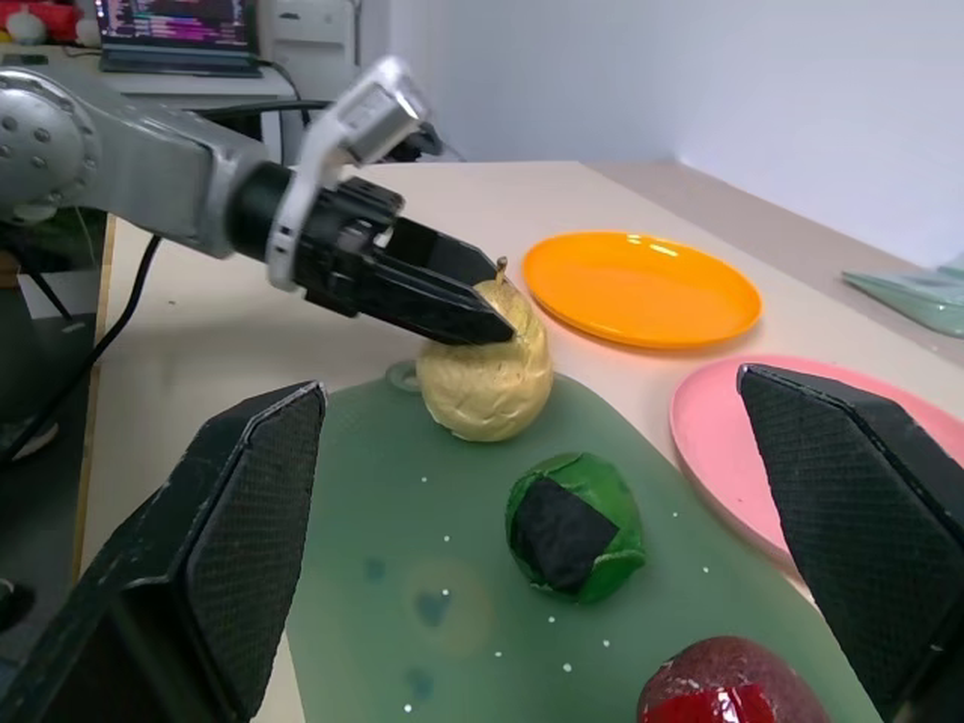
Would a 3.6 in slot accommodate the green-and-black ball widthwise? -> Yes
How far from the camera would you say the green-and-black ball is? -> The green-and-black ball is at a depth of 8.8 in.
